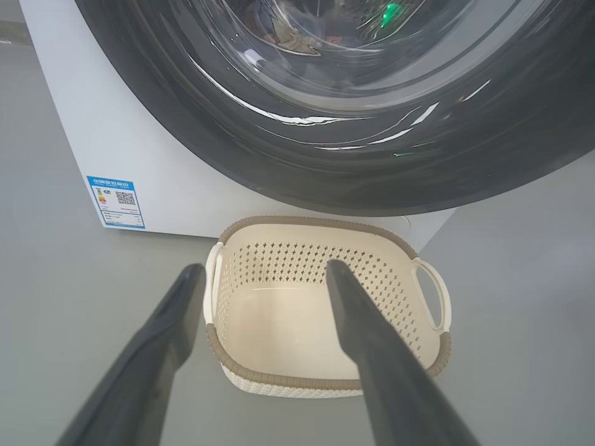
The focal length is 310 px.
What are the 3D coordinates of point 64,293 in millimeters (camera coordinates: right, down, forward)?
(-329, 102, 403)

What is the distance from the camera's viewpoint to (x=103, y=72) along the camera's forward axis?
0.956ft

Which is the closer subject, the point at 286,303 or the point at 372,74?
the point at 372,74

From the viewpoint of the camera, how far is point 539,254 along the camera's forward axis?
0.684 meters

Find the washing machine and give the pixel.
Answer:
(82, 124)

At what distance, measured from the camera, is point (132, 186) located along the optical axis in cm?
40.8

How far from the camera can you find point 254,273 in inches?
18.41

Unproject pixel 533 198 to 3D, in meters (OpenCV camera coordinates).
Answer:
(0.631, -0.065, 0.833)

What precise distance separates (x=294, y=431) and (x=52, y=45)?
499 mm

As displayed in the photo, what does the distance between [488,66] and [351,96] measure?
0.132m

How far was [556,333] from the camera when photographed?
552 millimetres

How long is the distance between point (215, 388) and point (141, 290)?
0.177 metres

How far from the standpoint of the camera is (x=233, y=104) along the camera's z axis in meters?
0.307

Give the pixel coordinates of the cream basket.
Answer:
[325, 377]

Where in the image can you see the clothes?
[287,37]

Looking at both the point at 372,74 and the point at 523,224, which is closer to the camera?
the point at 372,74

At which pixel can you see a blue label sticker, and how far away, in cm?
(118, 201), 42.6 cm

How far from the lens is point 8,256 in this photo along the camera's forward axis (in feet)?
1.360

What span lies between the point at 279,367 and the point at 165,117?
1.123 feet

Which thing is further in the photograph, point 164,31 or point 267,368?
point 267,368

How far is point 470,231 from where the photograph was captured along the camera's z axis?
68.3 cm
